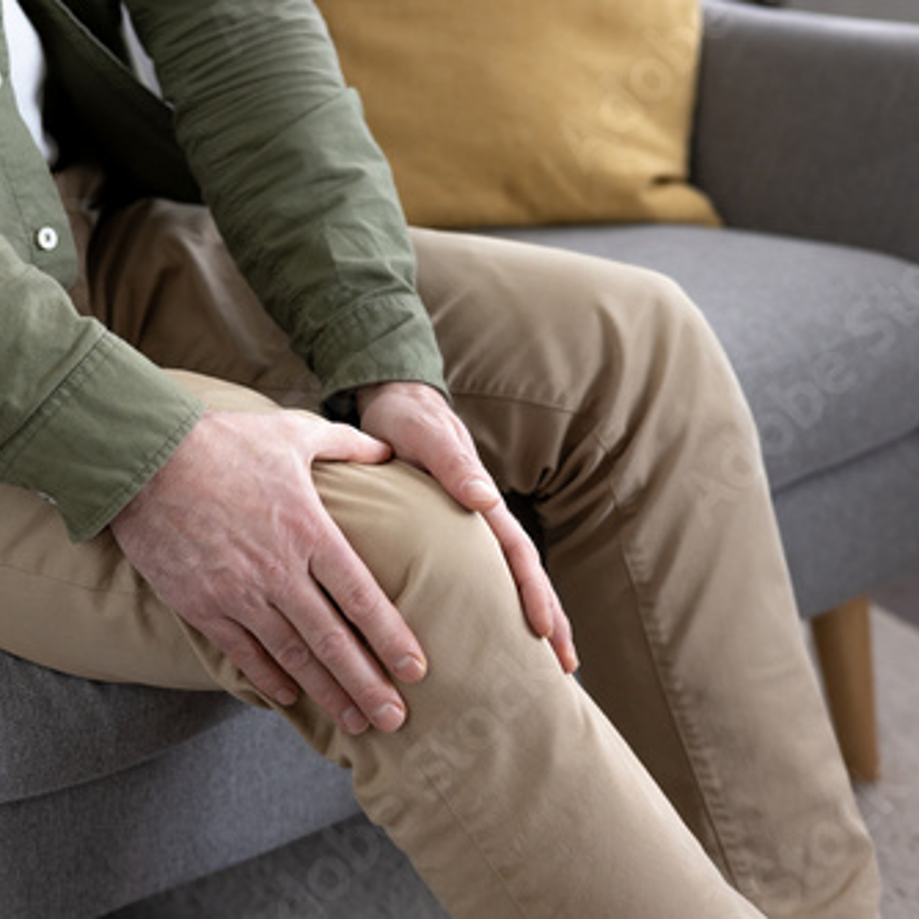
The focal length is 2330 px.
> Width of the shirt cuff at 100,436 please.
The shirt cuff at 100,436: about 0.10m.
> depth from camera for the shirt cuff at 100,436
Depth: 1.43m.
